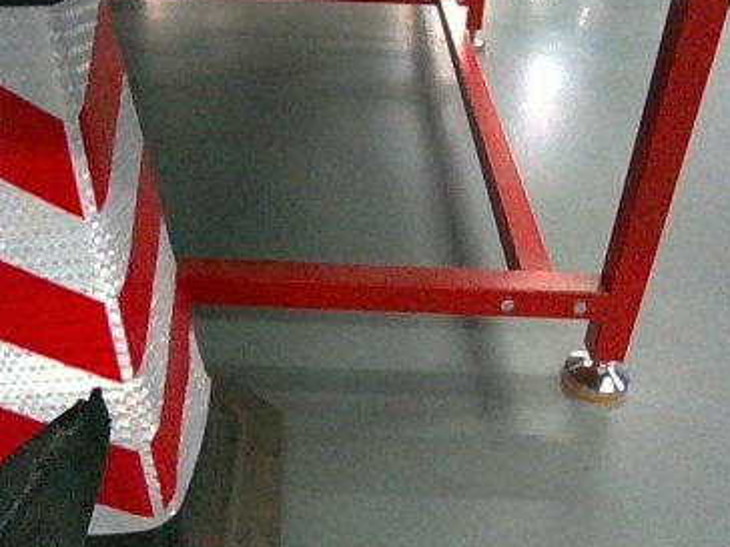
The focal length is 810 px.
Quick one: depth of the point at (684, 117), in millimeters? 748 millimeters
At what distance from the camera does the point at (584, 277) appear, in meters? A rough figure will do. 0.89 meters
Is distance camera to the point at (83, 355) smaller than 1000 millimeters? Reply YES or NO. YES
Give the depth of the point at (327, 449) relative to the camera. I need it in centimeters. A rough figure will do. 85 centimeters
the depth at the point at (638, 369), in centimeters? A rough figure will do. 98 centimeters
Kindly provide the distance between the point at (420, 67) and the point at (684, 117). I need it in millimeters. 1165 millimeters
